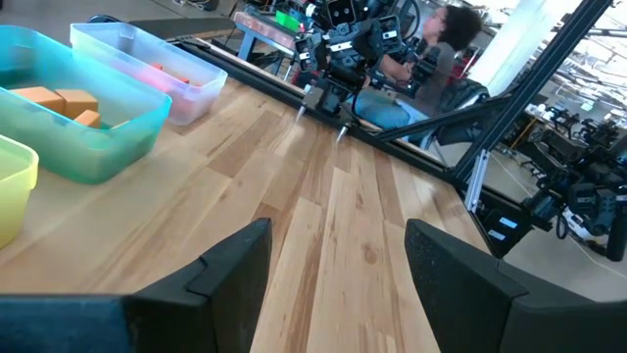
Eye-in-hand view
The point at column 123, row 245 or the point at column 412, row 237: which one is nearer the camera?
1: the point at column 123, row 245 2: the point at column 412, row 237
2: the point at column 412, row 237
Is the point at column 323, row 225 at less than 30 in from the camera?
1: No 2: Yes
2: Yes
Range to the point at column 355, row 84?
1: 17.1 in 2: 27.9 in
2: 27.9 in
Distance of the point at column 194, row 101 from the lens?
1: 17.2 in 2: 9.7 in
1: 17.2 in
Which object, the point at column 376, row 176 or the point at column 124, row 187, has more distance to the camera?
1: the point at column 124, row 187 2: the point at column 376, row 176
2: the point at column 376, row 176
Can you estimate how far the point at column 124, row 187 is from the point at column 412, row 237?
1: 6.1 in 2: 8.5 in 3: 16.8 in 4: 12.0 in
4: 12.0 in
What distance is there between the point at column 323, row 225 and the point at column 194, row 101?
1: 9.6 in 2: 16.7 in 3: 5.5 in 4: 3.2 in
1: 9.6 in
